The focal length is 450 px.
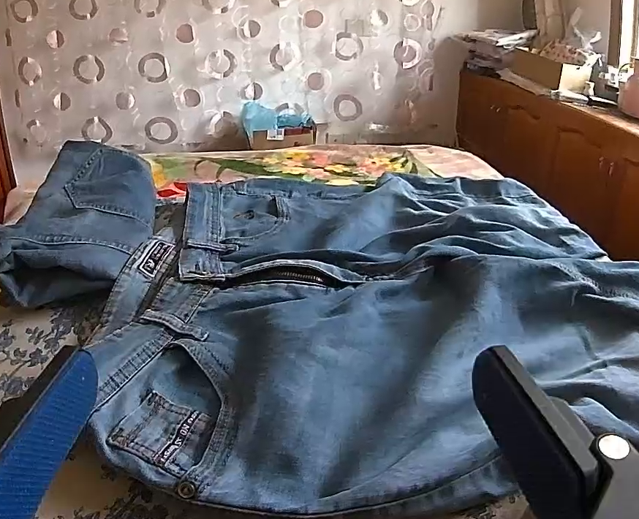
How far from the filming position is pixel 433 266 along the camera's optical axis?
40.1 cm

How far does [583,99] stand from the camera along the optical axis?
5.127 feet

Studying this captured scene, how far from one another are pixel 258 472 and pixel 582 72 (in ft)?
6.53

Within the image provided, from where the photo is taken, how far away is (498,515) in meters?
0.21

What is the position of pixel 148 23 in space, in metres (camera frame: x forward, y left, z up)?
(1.716, 0.754, 1.050)

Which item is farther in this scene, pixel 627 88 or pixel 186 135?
pixel 186 135

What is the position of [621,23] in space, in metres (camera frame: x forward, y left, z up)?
(1.427, -1.333, 0.976)

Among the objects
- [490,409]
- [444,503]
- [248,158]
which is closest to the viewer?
[490,409]

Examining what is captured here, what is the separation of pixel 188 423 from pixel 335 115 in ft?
6.74

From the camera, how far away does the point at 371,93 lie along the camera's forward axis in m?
2.11

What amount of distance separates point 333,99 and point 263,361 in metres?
2.00

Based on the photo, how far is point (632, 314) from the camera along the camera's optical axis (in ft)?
1.08

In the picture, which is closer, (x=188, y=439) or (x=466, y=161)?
(x=188, y=439)

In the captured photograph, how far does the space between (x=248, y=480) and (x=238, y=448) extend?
25mm

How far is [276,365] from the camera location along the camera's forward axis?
0.934 ft

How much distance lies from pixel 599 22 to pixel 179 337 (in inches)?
84.60

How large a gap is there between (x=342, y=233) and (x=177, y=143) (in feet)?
5.93

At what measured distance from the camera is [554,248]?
460 mm

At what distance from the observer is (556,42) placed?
5.675ft

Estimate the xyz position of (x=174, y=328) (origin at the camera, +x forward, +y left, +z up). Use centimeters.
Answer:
(31.2, 10.4, -5.1)

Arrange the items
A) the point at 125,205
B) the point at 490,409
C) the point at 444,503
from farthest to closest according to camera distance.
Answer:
1. the point at 125,205
2. the point at 444,503
3. the point at 490,409

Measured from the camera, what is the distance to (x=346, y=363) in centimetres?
30.6
